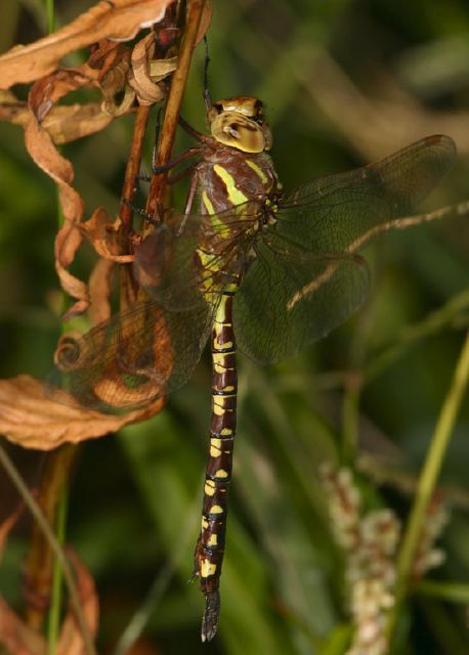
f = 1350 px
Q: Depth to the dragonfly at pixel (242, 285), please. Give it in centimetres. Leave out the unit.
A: 18.1
